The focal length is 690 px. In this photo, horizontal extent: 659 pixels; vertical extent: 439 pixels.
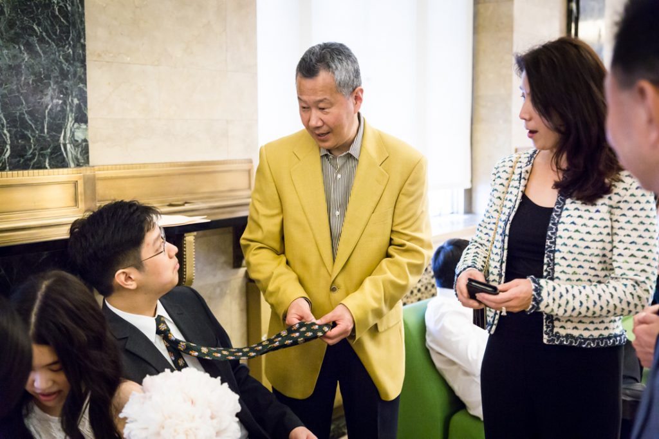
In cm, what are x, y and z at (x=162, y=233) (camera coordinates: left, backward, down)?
(49, -203, 4)

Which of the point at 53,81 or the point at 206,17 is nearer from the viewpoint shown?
the point at 53,81

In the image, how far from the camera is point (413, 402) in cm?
300

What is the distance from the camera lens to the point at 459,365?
2902 millimetres

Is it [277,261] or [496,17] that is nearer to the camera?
[277,261]

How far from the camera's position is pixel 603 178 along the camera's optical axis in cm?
176

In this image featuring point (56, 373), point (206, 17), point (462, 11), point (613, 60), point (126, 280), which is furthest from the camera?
point (462, 11)

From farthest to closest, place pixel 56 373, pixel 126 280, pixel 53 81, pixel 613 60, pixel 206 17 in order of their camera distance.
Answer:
1. pixel 206 17
2. pixel 53 81
3. pixel 126 280
4. pixel 56 373
5. pixel 613 60

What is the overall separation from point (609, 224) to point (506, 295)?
12.6 inches

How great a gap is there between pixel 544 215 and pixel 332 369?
0.87 m

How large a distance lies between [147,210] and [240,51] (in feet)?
4.93

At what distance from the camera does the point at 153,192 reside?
2.89 meters

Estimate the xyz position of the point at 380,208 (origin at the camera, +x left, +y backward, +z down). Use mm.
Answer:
(-165, -2219, -34)

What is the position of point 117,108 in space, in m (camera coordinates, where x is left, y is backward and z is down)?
(0.86, -2.80, -0.45)

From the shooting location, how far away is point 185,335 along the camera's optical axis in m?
2.03

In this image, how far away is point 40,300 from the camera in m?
1.53

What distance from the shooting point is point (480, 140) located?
5195mm

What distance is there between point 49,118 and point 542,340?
1.90 meters

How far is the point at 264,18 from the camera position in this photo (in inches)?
141

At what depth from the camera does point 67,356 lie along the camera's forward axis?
1.54 m

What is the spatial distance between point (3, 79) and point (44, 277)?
1.14 metres

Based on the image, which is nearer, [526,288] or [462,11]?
[526,288]

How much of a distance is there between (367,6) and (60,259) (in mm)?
2585
